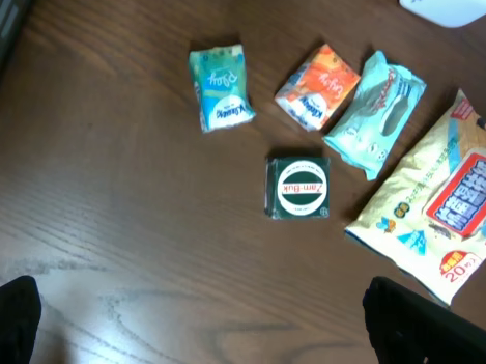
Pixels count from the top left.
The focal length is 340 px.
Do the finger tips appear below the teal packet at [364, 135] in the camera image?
Yes.

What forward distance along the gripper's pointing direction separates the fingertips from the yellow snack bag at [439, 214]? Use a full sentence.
To be level with the yellow snack bag at [439, 214], the gripper must still advance 22.3 centimeters.

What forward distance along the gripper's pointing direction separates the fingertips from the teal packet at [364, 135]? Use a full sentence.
To be level with the teal packet at [364, 135], the gripper must still advance 25.4 centimeters.

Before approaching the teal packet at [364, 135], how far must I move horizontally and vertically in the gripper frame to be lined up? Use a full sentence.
Aligning the claw with the teal packet at [364, 135] in the gripper's frame takes 16.7 centimeters right and 3.8 centimeters down.

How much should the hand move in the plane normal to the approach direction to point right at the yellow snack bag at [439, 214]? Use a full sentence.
The in-plane displacement from the gripper axis to the yellow snack bag at [439, 214] amounts to 24.8 centimeters right and 11.3 centimeters down.

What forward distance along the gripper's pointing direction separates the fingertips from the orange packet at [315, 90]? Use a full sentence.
To be level with the orange packet at [315, 90], the gripper must still advance 26.5 centimeters.

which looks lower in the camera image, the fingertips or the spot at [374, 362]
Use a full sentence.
In the camera image, the spot at [374, 362] appears lower than the fingertips.

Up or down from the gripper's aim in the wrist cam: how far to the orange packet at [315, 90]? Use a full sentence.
The up/down offset of the orange packet at [315, 90] from the tool axis, in the tool frame, is 0.4 centimeters up.

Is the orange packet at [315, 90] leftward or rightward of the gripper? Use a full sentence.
The side of the gripper that the orange packet at [315, 90] is on is the right.

